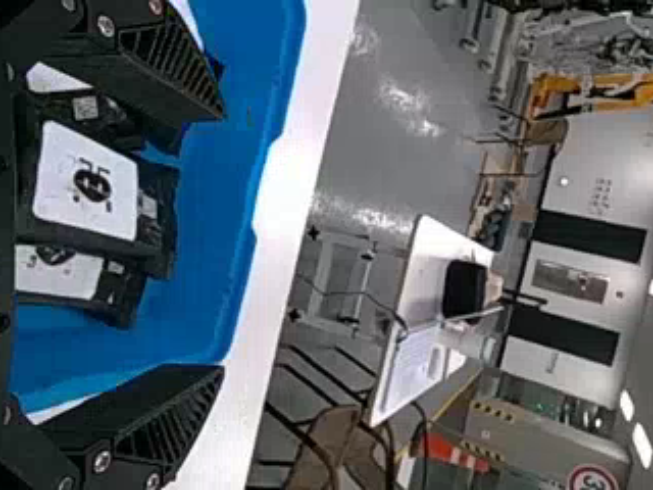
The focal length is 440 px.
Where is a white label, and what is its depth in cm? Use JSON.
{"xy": [86, 190], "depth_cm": 25.8}
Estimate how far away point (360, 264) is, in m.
2.52
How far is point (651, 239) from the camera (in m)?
7.69
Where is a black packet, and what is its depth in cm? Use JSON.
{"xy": [94, 284], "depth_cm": 30.0}
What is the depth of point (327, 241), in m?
1.42
